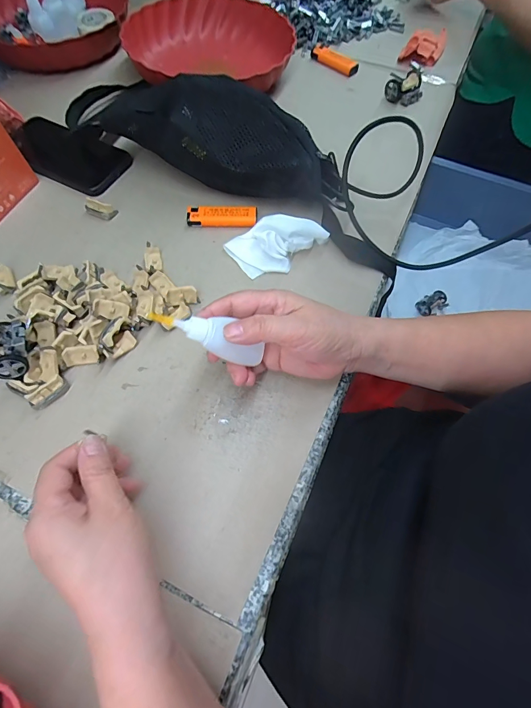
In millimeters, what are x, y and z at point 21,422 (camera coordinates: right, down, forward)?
(-216, 61, 319)

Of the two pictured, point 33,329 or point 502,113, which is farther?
point 502,113

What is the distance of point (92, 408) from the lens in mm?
325

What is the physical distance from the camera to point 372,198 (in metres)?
0.408

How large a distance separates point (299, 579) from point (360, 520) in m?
0.090

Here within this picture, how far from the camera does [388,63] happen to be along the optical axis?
1.897ft

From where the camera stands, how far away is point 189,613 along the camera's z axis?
255mm

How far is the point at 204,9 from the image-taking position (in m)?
0.600

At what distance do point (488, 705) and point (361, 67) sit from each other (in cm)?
73.7

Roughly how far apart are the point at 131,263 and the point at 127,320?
86mm

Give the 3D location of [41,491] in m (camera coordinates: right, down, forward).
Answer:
(-0.138, 0.085, 0.222)

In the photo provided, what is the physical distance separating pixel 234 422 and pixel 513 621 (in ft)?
0.717

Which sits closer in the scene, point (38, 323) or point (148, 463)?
point (148, 463)

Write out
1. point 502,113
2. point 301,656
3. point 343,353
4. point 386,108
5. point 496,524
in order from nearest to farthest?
point 496,524
point 343,353
point 301,656
point 386,108
point 502,113

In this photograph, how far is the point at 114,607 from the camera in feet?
0.624

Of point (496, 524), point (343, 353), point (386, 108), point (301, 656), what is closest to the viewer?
point (496, 524)

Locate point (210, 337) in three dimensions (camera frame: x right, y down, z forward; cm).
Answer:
(-4.1, -1.2, 26.8)

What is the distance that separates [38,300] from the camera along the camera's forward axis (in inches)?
14.28

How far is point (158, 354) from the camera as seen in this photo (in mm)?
349

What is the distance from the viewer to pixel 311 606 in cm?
34.2

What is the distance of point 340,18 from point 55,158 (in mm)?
537

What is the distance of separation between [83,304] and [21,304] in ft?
0.205

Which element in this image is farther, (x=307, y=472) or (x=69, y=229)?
(x=69, y=229)
